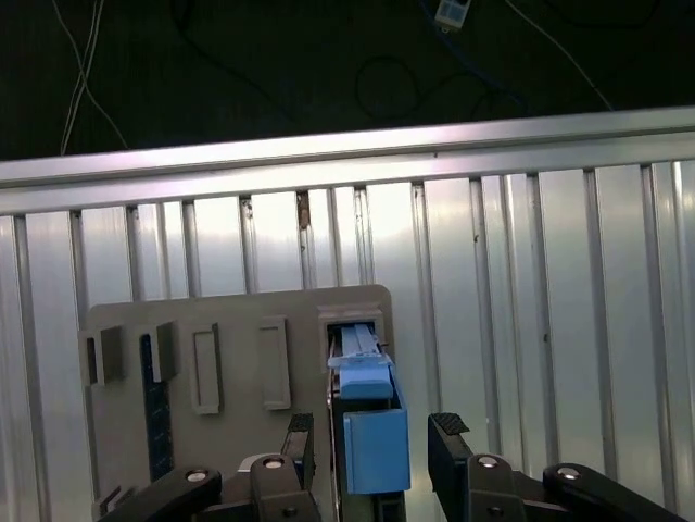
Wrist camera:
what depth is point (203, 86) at about 1139 millimetres
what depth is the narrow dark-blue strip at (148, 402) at about 267 millimetres
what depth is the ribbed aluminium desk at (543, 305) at about 301 millimetres
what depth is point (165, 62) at about 1138 millimetres
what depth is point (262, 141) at about 297 millimetres
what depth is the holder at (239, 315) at about 290 millimetres
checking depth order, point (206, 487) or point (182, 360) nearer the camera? point (206, 487)
